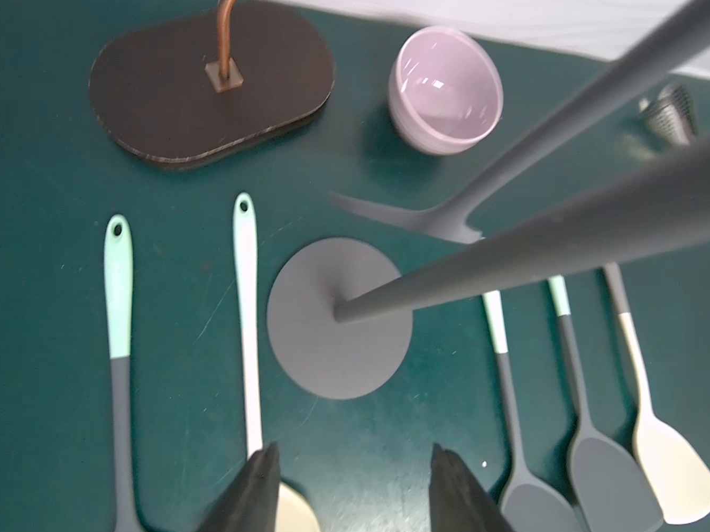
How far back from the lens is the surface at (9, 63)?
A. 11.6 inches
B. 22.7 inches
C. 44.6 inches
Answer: A. 11.6 inches
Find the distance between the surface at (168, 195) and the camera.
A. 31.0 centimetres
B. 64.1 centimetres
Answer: A. 31.0 centimetres
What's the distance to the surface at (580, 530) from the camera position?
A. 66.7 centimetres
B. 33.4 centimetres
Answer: B. 33.4 centimetres
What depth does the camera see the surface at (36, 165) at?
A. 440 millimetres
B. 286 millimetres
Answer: B. 286 millimetres
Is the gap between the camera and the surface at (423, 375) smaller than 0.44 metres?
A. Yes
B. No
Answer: A. Yes
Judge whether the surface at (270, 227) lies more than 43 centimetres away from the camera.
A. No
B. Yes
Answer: A. No
